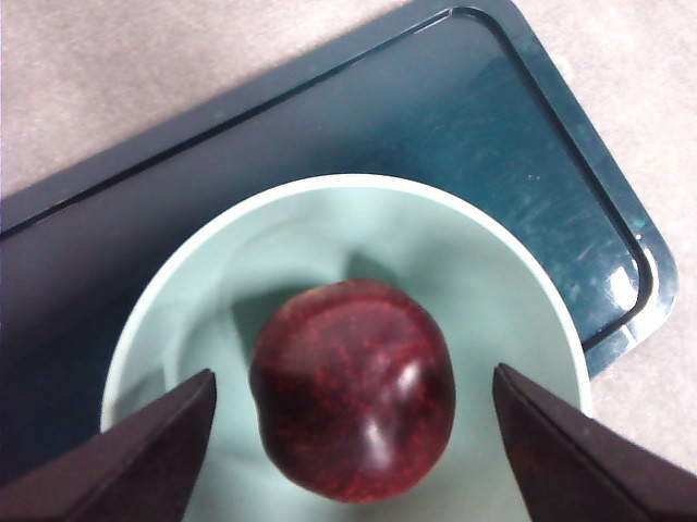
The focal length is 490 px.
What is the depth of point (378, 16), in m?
0.204
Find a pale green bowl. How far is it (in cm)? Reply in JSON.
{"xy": [512, 284], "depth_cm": 15.3}
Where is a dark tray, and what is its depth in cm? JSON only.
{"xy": [436, 131], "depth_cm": 19.9}
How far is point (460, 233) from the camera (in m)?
0.152
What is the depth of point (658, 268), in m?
0.203
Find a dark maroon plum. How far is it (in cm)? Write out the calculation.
Location: (354, 388)
Opposite edges: (333, 284), (376, 501)
Span in the image = √((376 - 333)² + (501 - 284)²) = 221 px
Physical span ≈ 5.5 cm
Distance from the camera = focal length · physical span / span in the image = 490 · 5.5 / 221 = 12.2 cm
